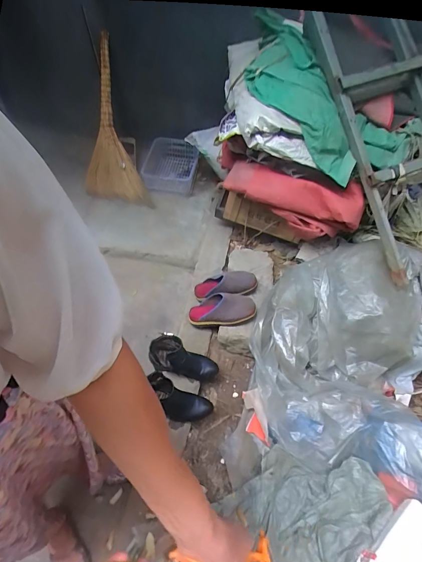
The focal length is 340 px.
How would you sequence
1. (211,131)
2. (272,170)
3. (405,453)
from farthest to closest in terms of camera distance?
(211,131) > (272,170) > (405,453)

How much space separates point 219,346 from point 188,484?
870mm

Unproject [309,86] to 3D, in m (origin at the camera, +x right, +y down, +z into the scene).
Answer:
(0.342, -0.670, 1.168)

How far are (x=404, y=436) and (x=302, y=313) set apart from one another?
18.49 inches

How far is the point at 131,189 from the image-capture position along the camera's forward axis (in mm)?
1719

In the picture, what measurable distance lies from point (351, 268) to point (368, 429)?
54.7 cm

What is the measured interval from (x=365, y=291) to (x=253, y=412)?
0.56 metres

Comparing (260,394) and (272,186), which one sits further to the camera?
(272,186)

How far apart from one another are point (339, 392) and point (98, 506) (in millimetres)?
857

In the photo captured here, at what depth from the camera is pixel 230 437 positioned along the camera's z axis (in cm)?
107.0

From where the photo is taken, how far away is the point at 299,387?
1159 mm

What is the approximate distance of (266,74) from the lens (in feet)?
4.22

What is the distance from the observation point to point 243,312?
3.942ft

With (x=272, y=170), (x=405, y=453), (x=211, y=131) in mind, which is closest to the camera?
(x=405, y=453)

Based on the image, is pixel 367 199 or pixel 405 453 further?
pixel 367 199

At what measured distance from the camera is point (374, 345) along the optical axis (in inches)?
44.64

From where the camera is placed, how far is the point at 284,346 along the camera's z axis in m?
1.17

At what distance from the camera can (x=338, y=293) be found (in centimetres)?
121.8

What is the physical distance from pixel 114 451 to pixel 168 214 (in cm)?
147.9

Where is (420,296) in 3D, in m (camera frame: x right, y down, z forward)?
(0.759, 0.057, 1.227)

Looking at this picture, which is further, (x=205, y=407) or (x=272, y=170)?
(x=272, y=170)

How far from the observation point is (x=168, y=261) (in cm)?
159.9

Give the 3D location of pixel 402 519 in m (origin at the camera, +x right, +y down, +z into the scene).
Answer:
(0.528, 0.656, 0.932)
